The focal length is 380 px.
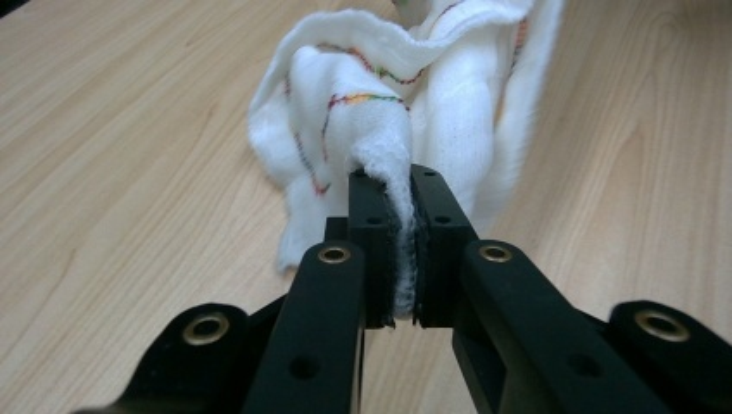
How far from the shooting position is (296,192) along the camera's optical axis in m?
0.19

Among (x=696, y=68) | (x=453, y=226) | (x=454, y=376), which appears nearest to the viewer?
(x=453, y=226)

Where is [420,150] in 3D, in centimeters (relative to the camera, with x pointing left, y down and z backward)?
(-1.9, -2.0, -13.0)

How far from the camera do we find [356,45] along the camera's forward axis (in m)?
0.15

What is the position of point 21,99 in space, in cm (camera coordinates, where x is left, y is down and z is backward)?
(23.7, -7.5, -25.6)

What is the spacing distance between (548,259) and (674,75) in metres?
0.15

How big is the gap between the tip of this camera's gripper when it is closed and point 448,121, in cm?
3.6

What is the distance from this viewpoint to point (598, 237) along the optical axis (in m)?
0.17

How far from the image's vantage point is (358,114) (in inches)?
4.46

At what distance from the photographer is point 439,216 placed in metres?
0.08

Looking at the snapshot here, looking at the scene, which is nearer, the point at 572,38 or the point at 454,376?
the point at 454,376

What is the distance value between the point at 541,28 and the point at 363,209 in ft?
0.31

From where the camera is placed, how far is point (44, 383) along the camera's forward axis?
0.508 feet

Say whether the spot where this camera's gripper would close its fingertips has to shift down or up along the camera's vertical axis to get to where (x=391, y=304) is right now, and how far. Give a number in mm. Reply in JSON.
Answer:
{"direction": "down", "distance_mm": 28}

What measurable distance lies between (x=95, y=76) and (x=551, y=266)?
0.31 meters

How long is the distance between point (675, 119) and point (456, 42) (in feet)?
0.52

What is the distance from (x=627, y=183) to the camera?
0.607 ft

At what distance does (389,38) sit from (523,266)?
0.11 m

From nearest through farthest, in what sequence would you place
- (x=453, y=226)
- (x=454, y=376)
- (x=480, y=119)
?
(x=453, y=226)
(x=480, y=119)
(x=454, y=376)

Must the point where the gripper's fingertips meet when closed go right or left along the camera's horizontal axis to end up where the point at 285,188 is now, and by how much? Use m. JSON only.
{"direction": "left", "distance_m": 0.047}

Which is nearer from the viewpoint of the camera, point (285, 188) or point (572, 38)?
point (285, 188)

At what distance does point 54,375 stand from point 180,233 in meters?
0.08

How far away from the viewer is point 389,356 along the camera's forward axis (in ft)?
0.49

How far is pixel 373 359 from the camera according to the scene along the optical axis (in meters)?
0.15

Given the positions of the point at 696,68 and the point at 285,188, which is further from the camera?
the point at 696,68

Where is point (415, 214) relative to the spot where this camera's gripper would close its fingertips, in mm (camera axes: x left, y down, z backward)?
(-8, 7, 13)

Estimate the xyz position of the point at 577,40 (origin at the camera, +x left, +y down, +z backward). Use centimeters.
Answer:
(-13.9, -11.0, -24.5)
